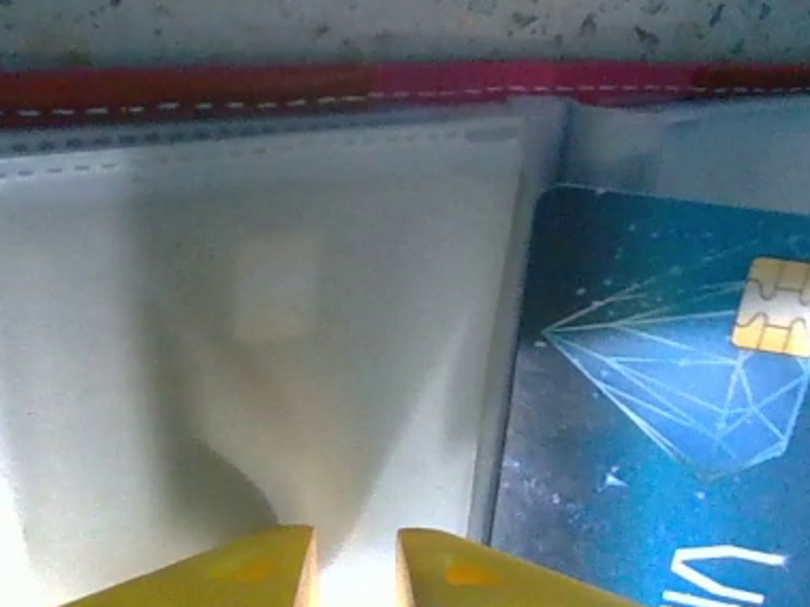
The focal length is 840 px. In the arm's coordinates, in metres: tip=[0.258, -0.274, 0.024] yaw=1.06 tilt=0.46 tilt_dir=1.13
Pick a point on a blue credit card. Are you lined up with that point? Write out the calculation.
Blue credit card: pixel (764, 422)
Spot straight below the gripper: (330, 532)
Gap right in the picture ~ 0.043 m
Gap up in the picture ~ 0.015 m
Picture right, in the arm's axes = (cos(yaw), sin(yaw)) = (cos(1.06), sin(1.06)) = (0.489, 0.872)
Picture up, in the arm's axes = (-sin(yaw), cos(yaw)) = (-0.872, 0.489)
Move = gap right * picture right + gap up * picture up = 0.043 * (0.489, 0.872) + 0.015 * (-0.872, 0.489) = (0.008, 0.045) m
Target = tip + move = (0.258, -0.274) + (0.008, 0.045) = (0.266, -0.229) m
Length of the move = sqrt(0.008**2 + 0.045**2) = 0.046 m
Lined up (within 0.02 m)? 0.046 >= 0.02, so no
